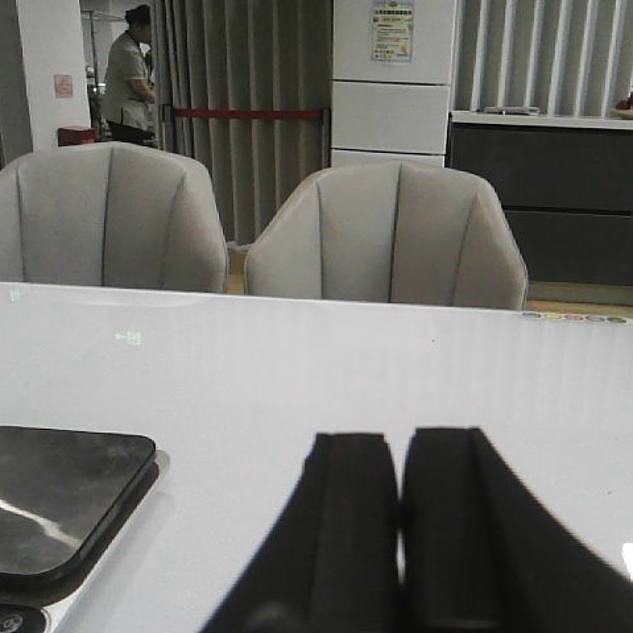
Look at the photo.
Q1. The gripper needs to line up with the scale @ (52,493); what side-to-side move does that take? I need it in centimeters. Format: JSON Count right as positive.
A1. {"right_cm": -20.4}

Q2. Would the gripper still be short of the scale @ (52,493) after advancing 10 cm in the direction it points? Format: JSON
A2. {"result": true}

